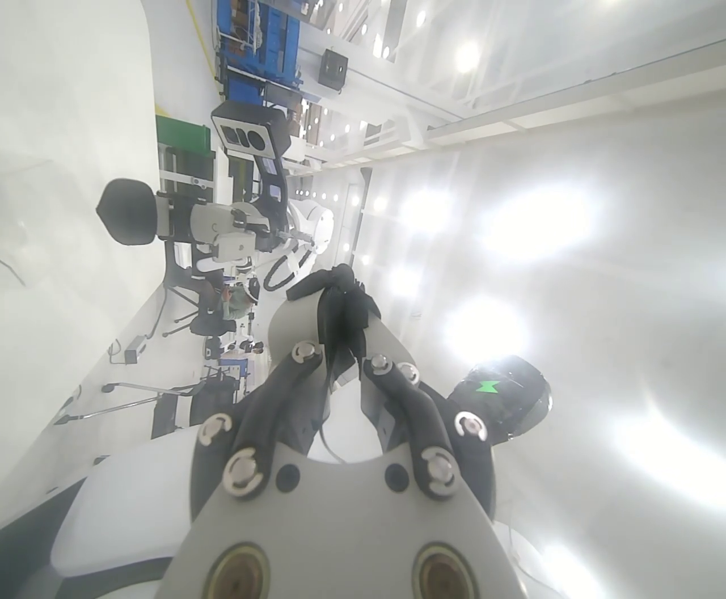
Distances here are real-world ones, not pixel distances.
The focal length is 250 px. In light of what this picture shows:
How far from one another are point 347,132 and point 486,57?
325.8cm

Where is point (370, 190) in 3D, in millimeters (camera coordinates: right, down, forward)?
(491, -2469, 5823)

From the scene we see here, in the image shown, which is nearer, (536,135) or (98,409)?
(98,409)

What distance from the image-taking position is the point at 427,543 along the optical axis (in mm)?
53

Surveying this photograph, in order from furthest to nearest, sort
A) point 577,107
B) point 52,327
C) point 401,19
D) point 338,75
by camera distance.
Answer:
point 401,19 → point 338,75 → point 577,107 → point 52,327

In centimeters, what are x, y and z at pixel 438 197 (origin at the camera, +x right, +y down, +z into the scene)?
(128.6, -145.4, 366.4)

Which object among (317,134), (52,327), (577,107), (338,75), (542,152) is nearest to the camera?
(52,327)

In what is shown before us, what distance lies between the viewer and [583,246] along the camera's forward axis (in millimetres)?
2074

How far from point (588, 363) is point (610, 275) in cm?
71.3

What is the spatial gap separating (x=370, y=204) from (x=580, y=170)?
13.543 feet

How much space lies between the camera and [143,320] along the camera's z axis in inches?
83.93

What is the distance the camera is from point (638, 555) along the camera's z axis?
1.711m

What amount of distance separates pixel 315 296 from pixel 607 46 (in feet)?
10.934

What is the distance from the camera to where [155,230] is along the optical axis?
28.9 centimetres

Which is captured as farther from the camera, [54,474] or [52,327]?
[54,474]

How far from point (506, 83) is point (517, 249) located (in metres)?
1.855

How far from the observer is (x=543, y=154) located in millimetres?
2403

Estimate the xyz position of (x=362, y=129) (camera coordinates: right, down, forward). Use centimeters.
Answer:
(25.5, -334.9, 505.3)

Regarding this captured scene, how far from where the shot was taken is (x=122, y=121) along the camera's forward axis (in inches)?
15.91

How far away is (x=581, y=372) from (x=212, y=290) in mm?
3338

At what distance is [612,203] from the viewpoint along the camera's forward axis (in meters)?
1.917

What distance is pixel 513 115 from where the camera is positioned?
88.40 inches

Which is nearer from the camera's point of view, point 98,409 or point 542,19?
point 98,409
